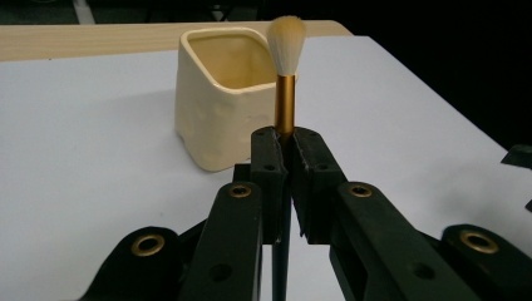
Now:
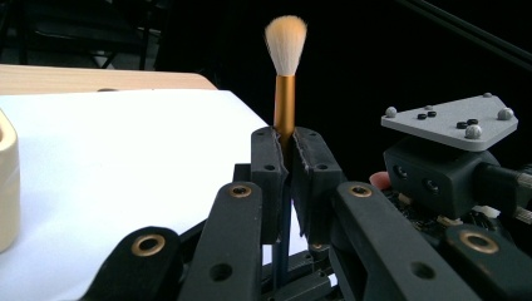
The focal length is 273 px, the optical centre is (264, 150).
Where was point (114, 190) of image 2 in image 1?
[304, 121]
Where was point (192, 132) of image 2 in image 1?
[346, 76]
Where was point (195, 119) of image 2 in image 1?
[346, 65]
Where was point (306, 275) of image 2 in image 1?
moved
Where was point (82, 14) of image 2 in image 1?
out of view
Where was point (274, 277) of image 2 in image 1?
moved
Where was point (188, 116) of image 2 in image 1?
[340, 61]
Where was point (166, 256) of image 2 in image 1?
on the gripper
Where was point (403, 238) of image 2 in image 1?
on the gripper
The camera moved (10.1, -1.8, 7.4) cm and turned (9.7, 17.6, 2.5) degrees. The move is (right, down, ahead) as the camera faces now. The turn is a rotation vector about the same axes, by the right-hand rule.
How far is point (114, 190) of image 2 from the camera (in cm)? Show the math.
In image 1: (304, 121)
Lens distortion: small
Corrected for the turn = (304, 121) rotated by (-9.7, -17.6, -2.5) degrees = (219, 168)
Shift in x = 219 − 114 = 105 px
Pixels from centre = 219 − 264 = -45 px
Depth = (focal length × move right − pixels from centre × move ahead) ÷ shift = (273 × 10.1 − (-45) × 7.4) ÷ 105 = (2757.3 − (-333)) ÷ 105 = 3090.3 ÷ 105 = 29.4 cm
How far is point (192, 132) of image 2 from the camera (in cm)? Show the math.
In image 1: (346, 76)
Lens distortion: small
Corrected for the turn = (346, 76) rotated by (-9.7, -17.6, -2.5) degrees = (256, 125)
Shift in x = 256 − 192 = 64 px
Pixels from centre = 256 − 264 = -8 px
Depth = (focal length × move right − pixels from centre × move ahead) ÷ shift = (273 × 10.1 − (-8) × 7.4) ÷ 64 = (2757.3 − (-59.2)) ÷ 64 = 2816.5 ÷ 64 = 44.0 cm
